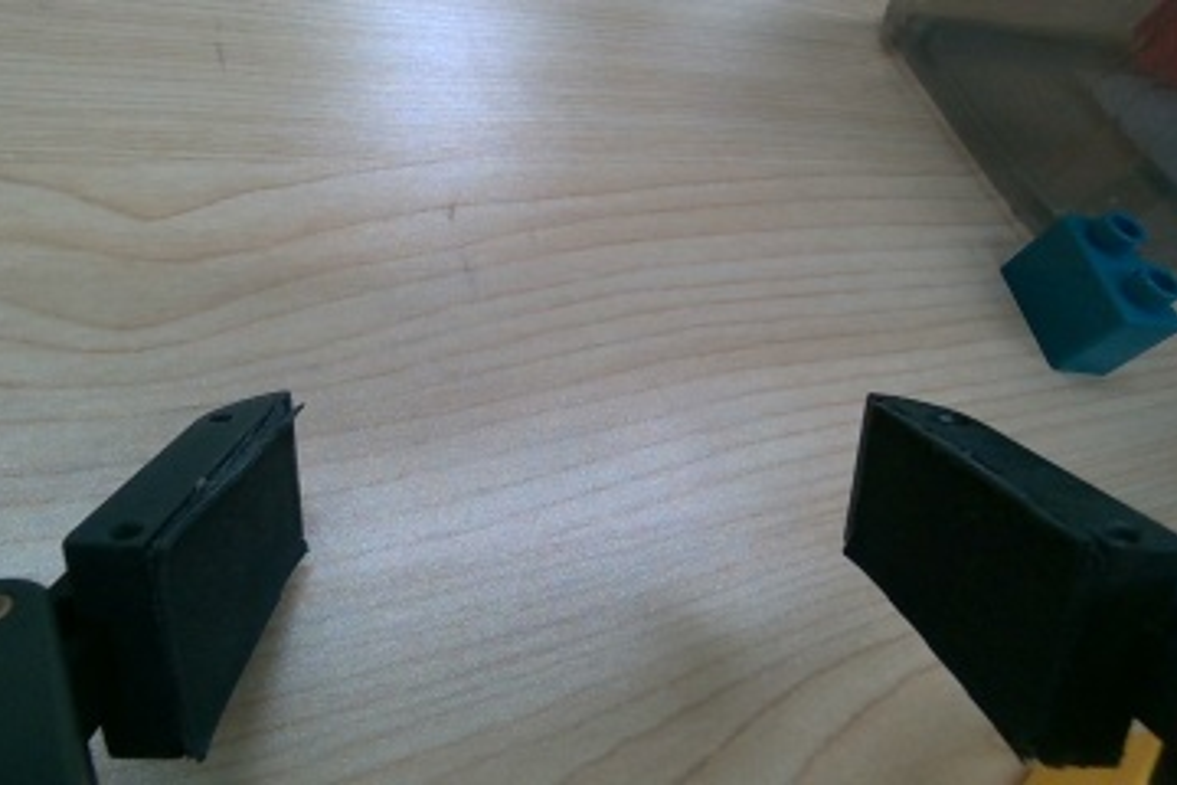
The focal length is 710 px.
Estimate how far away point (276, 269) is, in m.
0.13
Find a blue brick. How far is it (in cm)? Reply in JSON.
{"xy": [1096, 296], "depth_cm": 15.4}
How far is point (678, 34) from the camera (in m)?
0.20
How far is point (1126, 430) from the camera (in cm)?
15.8
